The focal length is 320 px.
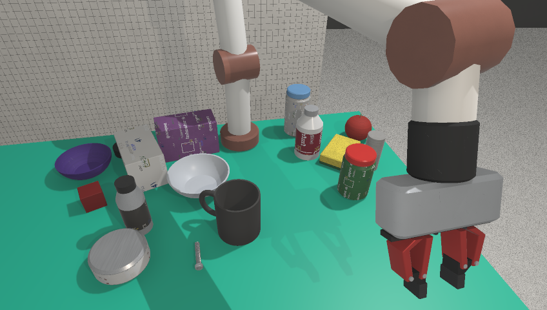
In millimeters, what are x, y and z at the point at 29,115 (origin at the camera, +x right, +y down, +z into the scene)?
(-821, -131, 1076)

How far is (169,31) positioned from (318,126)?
0.628 m

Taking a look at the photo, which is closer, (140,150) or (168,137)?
(140,150)

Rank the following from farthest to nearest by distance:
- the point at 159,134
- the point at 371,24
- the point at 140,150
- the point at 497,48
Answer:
the point at 159,134 → the point at 140,150 → the point at 371,24 → the point at 497,48

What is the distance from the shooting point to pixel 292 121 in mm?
774

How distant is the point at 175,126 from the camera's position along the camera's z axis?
0.682 metres

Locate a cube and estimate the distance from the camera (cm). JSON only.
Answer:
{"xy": [91, 196], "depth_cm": 58.1}

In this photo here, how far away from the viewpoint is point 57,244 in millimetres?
537

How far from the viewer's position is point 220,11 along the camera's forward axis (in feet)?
1.980

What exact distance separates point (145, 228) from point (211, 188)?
147 millimetres

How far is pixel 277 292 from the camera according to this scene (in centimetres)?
47.8

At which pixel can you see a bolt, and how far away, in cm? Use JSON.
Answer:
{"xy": [198, 257], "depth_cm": 51.2}

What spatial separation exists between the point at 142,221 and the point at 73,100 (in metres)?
0.762

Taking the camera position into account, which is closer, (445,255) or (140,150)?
(445,255)

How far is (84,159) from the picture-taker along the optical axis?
0.703 meters

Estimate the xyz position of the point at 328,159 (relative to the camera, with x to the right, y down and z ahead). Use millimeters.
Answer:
(120, 9, 705)

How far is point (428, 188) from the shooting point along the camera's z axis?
28.6 centimetres

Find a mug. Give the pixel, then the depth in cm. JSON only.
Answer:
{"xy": [235, 221], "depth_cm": 50.5}

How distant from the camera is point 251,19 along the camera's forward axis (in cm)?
104.4

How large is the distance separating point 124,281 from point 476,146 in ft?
1.605

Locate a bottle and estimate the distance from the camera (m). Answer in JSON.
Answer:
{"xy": [132, 205], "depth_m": 0.510}
